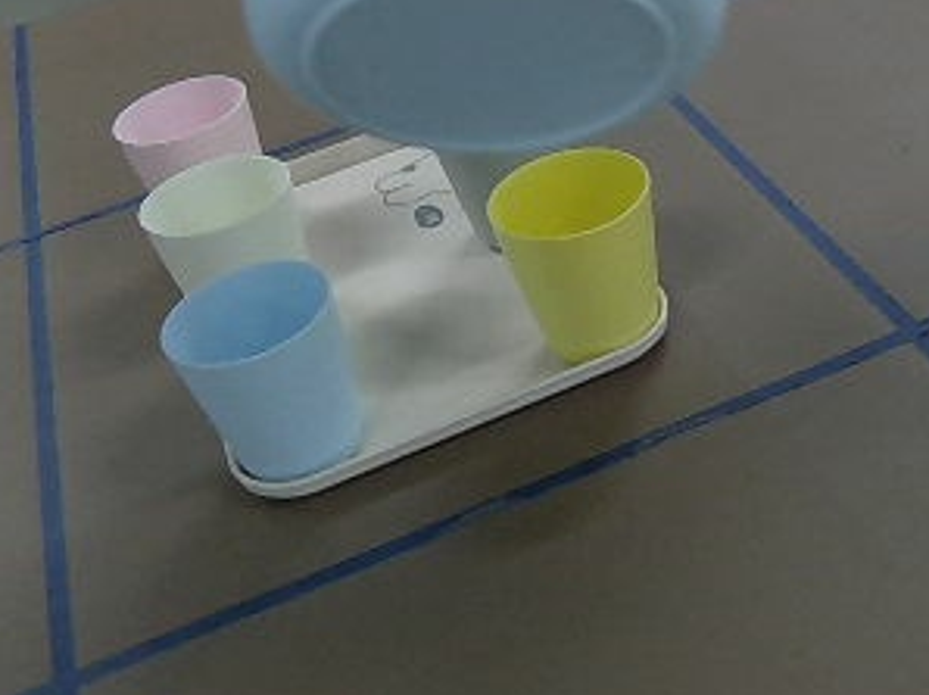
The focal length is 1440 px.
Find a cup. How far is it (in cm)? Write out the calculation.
Location: (254, 344)
Endpoints: (231, 275), (298, 476)
Span in pixels = sqrt((298 - 231)^2 + (476 - 275)^2) = 212 px
Physical span ≈ 9.8 cm
Distance from the camera = focal length * physical span / span in pixels = 1440 * 9.8 / 212 = 66.6 cm
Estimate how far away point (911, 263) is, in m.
0.716
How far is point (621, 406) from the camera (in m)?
0.669
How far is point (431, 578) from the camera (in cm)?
60.2
